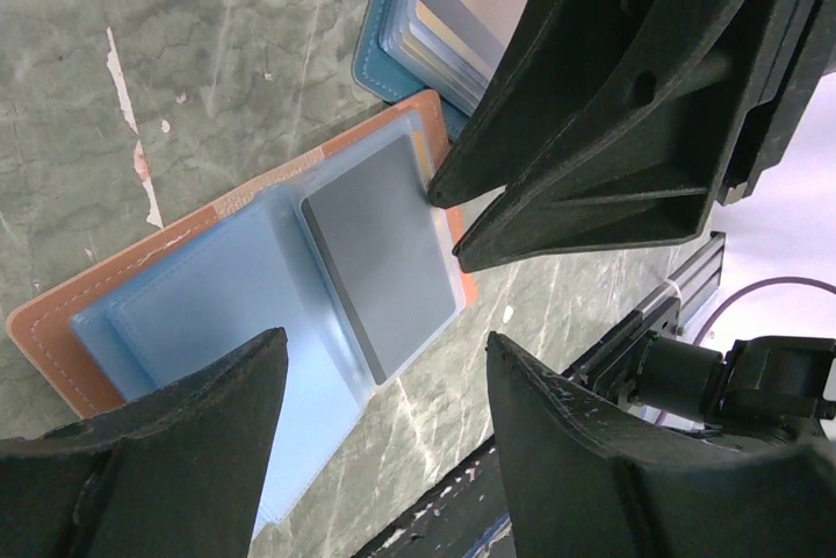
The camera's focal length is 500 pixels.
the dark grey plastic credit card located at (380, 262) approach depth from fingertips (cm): 4.4
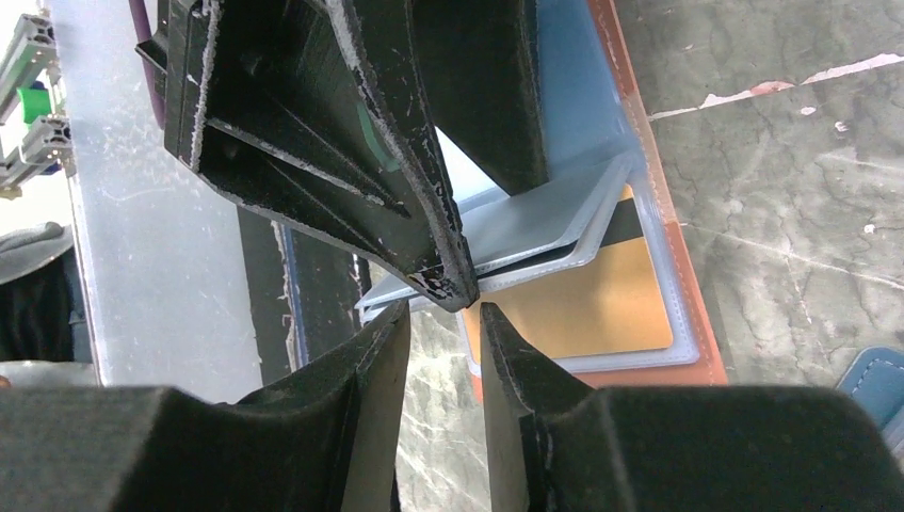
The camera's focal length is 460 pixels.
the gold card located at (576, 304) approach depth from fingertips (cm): 1.2
